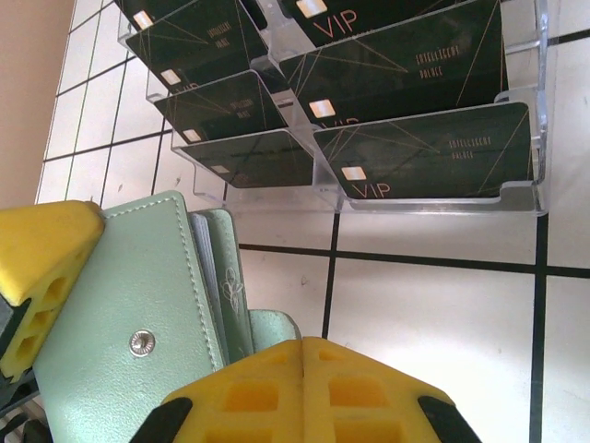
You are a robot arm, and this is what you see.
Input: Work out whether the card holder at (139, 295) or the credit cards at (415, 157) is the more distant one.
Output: credit cards
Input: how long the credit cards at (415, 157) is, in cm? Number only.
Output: 8.4
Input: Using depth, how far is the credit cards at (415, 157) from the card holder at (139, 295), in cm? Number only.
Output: 12.2
